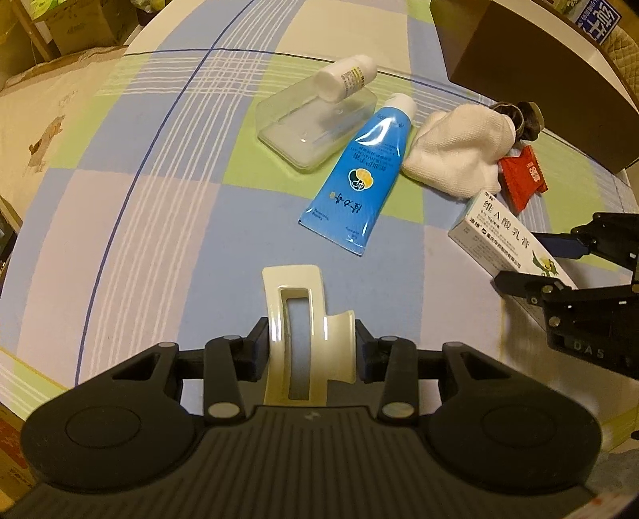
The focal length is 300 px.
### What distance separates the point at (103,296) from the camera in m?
0.17 meters.

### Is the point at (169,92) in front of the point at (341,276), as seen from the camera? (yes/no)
No.

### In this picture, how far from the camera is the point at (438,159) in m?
0.20 meters.

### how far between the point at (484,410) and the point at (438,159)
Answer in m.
0.18 meters.

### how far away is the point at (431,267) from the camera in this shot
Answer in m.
0.19 meters.

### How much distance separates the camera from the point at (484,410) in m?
0.05 meters.

